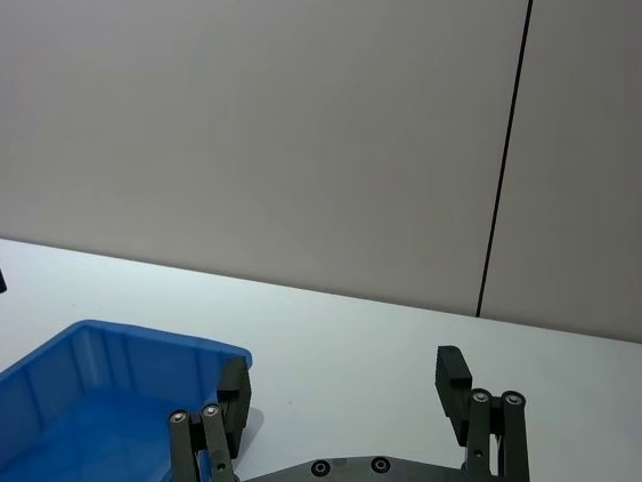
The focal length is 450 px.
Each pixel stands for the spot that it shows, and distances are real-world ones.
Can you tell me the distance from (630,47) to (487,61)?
0.413 feet

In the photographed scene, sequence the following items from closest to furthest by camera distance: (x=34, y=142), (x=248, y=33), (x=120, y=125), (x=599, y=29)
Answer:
(x=599, y=29) < (x=248, y=33) < (x=120, y=125) < (x=34, y=142)

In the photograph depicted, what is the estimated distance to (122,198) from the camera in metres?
0.673

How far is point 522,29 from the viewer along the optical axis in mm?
439

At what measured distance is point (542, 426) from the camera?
0.393m

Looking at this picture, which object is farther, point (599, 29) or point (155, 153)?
point (155, 153)

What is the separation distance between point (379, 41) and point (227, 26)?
185 mm

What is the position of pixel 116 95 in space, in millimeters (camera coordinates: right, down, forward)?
(-275, -196, 611)

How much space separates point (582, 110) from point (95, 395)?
1.801 feet

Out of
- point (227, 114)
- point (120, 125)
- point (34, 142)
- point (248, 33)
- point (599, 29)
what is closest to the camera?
point (599, 29)

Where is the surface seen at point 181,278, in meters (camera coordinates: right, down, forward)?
(-0.200, 0.054, 0.650)

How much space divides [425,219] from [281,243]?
0.658 feet

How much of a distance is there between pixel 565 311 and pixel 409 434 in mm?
266

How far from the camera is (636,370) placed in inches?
17.91

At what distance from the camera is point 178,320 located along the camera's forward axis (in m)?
0.555

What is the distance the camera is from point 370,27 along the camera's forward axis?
48.7cm

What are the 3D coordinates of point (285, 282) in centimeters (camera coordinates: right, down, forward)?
(-5.0, 5.9, 64.1)

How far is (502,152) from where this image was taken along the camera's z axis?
0.486 m

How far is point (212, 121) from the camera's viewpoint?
0.586m

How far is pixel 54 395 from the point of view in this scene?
0.387 meters

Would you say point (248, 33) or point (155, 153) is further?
point (155, 153)

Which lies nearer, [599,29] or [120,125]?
[599,29]

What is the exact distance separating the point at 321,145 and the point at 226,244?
208mm
